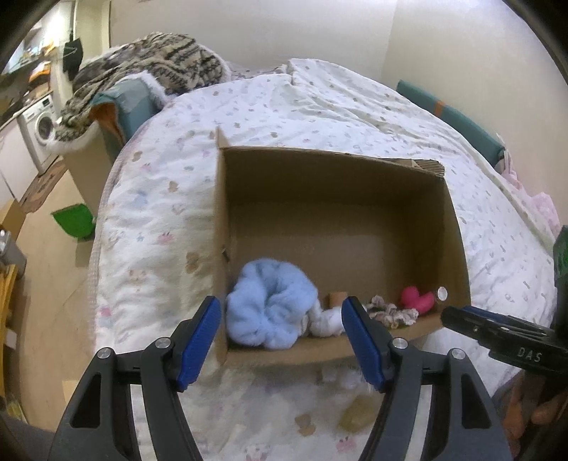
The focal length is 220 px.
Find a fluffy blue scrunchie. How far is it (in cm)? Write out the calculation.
Pixel: (269, 301)
Endpoints: (234, 288), (301, 321)
Size in the image = √((301 − 234)² + (321 − 288)²) = 75 px
Physical size ≈ 6.8 cm
Distance = focal length × physical size ÷ size in the image = 220 × 6.8 ÷ 75 = 19.9 cm
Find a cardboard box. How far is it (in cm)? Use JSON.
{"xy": [367, 228], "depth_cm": 30.2}
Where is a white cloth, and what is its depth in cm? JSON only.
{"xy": [151, 279], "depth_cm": 24.5}
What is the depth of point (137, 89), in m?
0.34
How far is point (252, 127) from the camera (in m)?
0.54
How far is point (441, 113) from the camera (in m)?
0.86
